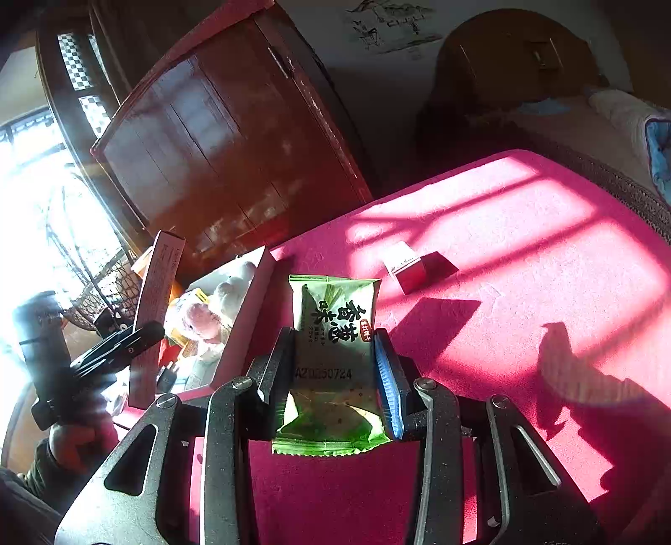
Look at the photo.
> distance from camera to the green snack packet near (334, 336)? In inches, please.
4.7 in.
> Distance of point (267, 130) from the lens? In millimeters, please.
425 mm.
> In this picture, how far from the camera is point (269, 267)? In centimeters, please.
47.9 cm.
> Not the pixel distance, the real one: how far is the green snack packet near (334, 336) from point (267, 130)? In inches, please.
17.6 in.
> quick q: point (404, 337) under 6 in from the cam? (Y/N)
N.
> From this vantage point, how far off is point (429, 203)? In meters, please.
0.396 m.
